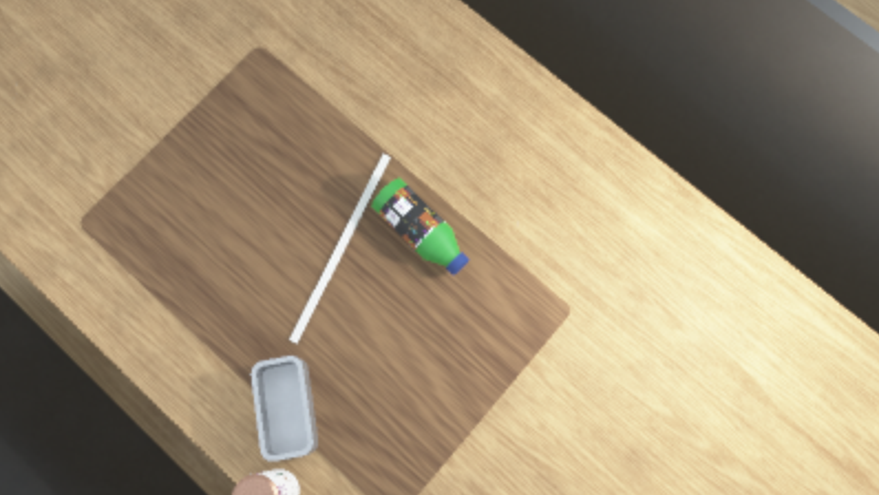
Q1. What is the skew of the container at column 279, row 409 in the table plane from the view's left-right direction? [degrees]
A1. 80

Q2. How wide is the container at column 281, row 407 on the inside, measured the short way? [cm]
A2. 5.2

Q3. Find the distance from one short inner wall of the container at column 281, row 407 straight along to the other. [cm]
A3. 11.0

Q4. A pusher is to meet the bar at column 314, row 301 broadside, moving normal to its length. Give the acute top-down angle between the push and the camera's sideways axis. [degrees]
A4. 30

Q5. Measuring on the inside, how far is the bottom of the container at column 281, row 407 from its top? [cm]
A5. 3.5

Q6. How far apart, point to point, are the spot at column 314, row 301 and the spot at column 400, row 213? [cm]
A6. 16.6

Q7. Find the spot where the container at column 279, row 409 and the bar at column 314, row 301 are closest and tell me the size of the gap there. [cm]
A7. 2.0

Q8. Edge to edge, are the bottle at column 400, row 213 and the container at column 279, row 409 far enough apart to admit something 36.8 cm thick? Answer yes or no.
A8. No

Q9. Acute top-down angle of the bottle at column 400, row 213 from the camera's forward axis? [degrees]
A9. 40

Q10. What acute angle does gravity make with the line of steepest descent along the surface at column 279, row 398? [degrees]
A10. 89

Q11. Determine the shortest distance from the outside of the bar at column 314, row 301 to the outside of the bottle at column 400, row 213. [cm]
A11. 1.6

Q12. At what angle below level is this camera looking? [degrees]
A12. 78

